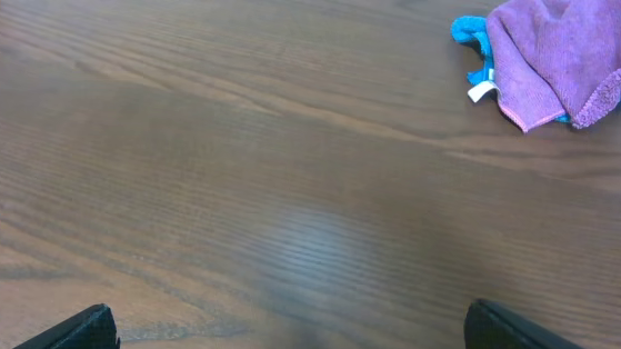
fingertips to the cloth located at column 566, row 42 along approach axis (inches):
11
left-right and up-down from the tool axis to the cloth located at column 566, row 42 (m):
0.25 right / 0.07 up
